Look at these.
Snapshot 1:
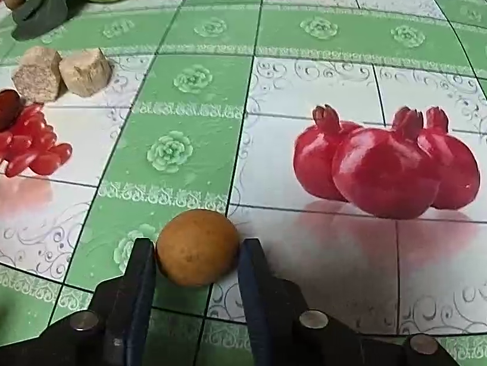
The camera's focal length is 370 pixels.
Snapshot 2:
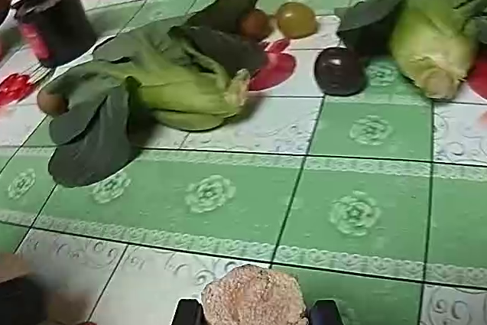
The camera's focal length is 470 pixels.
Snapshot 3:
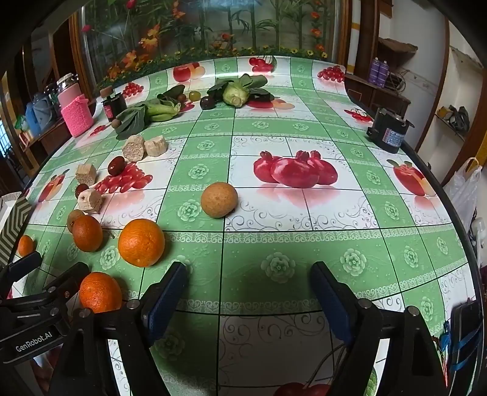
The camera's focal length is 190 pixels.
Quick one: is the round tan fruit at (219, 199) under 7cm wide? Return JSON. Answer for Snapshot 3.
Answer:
{"answer": true}
